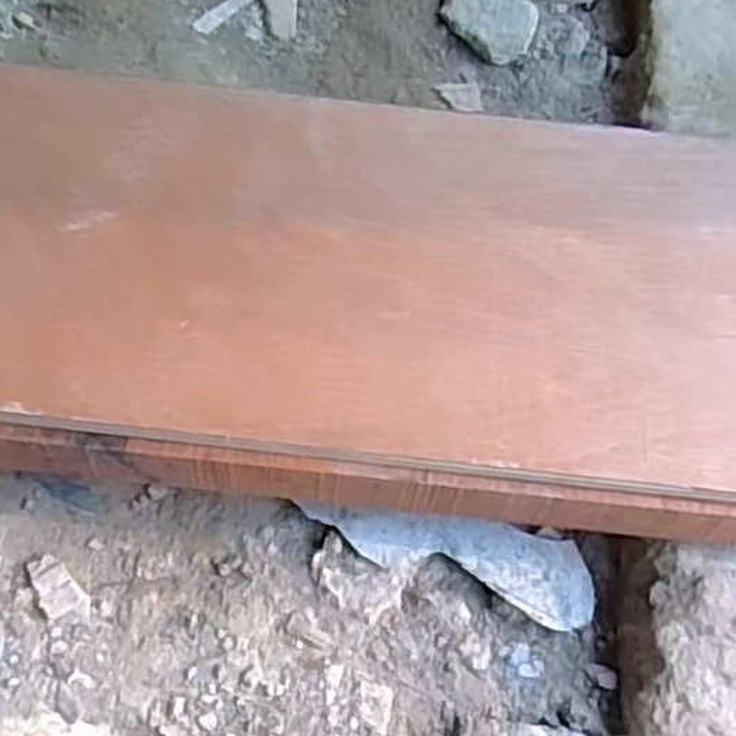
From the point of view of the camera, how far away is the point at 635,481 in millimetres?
435

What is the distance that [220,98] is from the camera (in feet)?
1.781

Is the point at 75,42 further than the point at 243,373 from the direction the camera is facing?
Yes

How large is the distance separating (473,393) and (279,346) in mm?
103

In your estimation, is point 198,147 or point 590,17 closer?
point 198,147

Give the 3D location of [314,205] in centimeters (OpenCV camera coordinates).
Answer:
(-3.1, -9.4, 50.1)

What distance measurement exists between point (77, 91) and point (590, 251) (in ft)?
1.087

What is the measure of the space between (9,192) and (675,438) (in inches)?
15.23

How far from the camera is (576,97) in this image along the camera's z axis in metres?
0.627

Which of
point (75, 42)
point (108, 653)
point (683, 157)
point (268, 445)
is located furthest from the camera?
point (75, 42)

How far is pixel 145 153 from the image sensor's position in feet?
1.698

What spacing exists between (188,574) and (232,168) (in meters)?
0.237

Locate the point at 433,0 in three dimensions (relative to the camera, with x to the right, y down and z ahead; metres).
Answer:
(0.050, -0.278, 0.658)

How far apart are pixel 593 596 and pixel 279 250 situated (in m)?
0.267

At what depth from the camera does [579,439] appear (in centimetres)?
44.0

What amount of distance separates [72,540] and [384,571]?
0.180 metres

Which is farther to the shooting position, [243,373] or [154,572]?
[154,572]

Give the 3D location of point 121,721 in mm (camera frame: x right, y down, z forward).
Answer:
(-130, 186, 461)

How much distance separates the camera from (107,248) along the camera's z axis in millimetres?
478

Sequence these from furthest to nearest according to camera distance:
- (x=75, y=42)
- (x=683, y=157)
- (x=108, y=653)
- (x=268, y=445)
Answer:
(x=75, y=42) > (x=683, y=157) > (x=108, y=653) > (x=268, y=445)

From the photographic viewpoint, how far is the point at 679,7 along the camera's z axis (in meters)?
0.618

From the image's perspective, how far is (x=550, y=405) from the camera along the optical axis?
1.478ft

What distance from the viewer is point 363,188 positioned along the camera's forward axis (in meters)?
0.510
